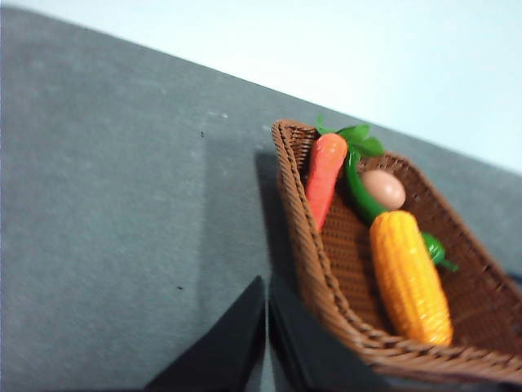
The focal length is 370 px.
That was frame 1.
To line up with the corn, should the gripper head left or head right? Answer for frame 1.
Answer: right
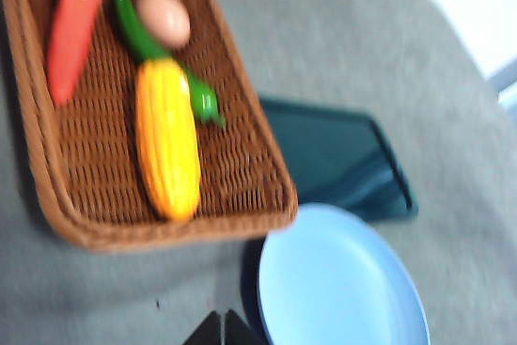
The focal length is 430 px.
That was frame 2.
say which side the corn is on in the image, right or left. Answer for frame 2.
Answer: left
